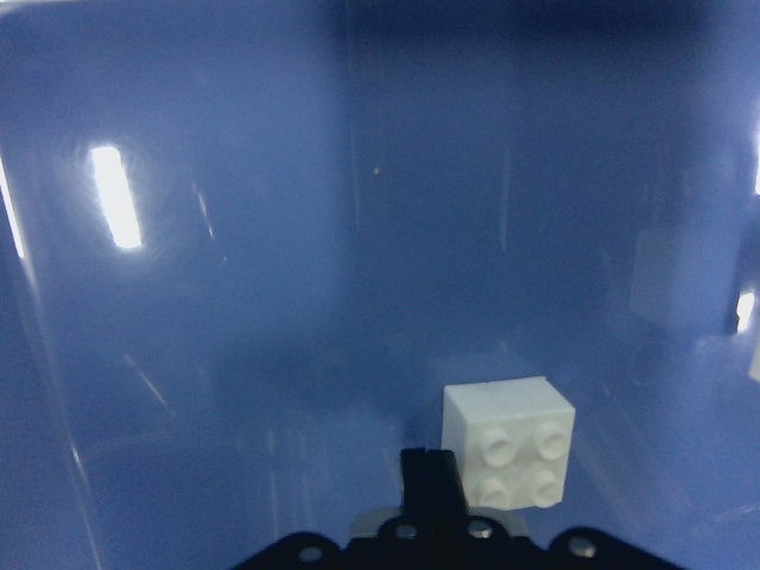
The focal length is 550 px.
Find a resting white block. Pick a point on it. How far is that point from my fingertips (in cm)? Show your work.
Where the fingertips would meet: at (425, 484), depth ≈ 16.0 cm
Resting white block: at (508, 442), depth ≈ 14.6 cm
Ahead = object depth - fingertip depth = 14.6 - 16.0 = -1.4 cm
Right of the fingertips ≈ 2.1 cm
Down from the fingertips ≈ -1.6 cm
Total distance = √(ahead² + right² + down²) = √((-1.4)² + 2.1² + (-1.6)²) = 3.0 cm
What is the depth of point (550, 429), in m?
0.148
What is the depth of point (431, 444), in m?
0.170
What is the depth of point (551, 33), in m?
0.138
